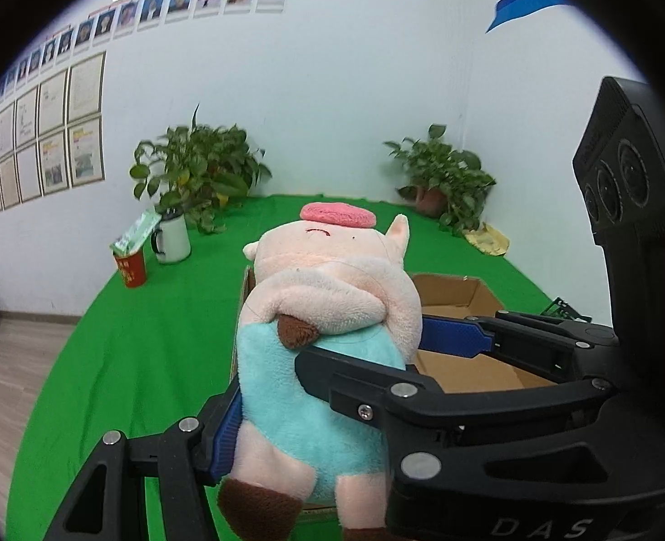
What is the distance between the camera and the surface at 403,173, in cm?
approx. 115.4cm
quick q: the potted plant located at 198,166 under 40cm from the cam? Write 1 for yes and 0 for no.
0
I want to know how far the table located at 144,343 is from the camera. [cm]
approx. 34.4cm
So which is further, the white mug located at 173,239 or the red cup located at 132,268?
the white mug
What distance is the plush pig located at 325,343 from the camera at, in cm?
approx. 10.1cm
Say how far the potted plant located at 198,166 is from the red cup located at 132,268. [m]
approx. 0.436m
